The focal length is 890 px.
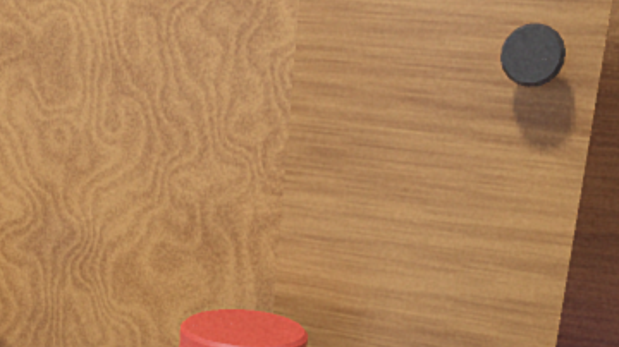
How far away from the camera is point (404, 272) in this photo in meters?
0.456

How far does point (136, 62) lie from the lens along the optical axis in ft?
1.706

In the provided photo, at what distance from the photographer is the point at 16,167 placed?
573mm

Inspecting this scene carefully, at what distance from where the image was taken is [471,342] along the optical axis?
0.449 m
